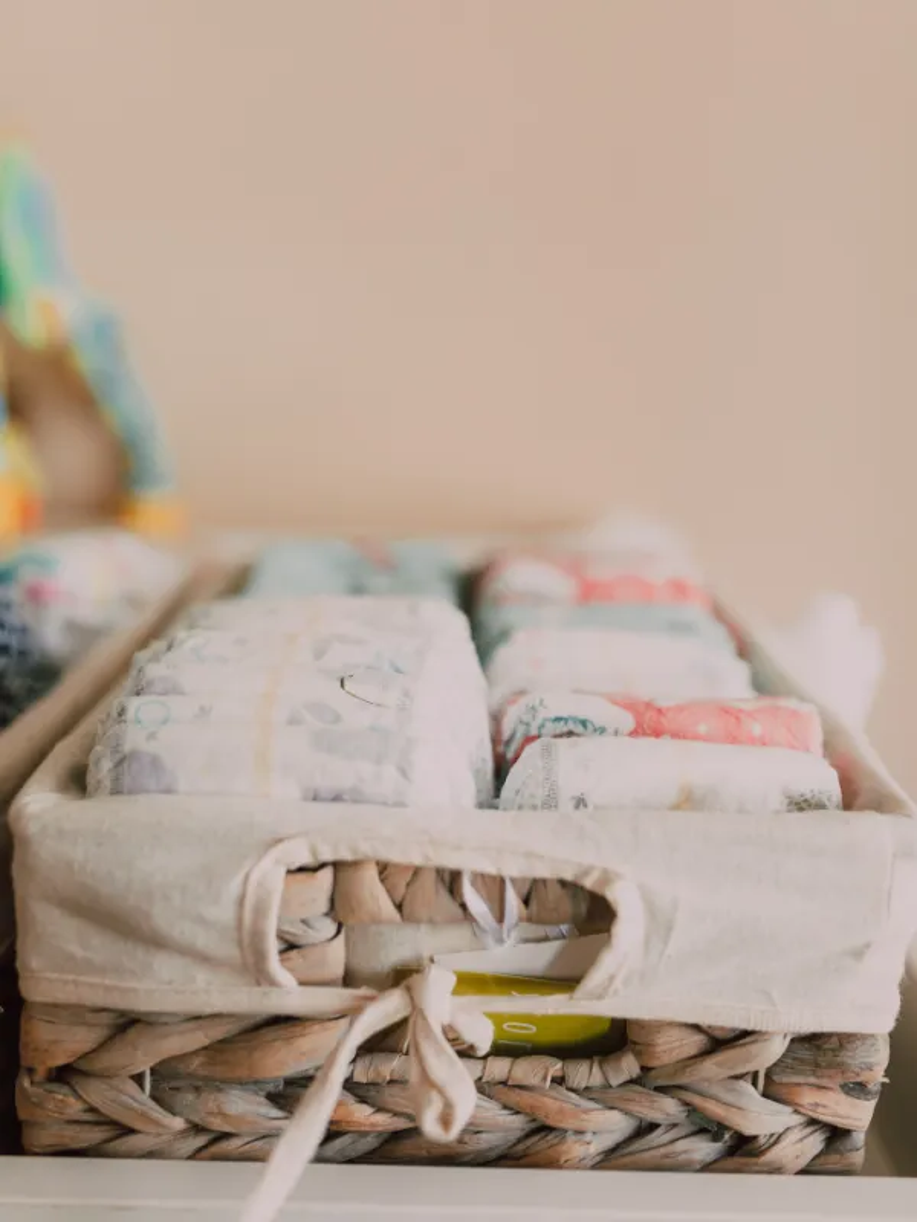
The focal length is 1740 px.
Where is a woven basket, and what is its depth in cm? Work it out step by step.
Location: (512, 1108)
Edges: (23, 1065), (873, 1102)
Apparent span = √((873 − 23)² + (1102 − 1065)²) = 851 px
Real span ≈ 24.5 cm
Depth = focal length × real span / apparent span = 1740 × 24.5 / 851 = 50.1 cm
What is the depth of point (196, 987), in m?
0.489
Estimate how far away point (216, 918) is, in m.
0.481
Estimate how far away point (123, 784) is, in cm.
50.7
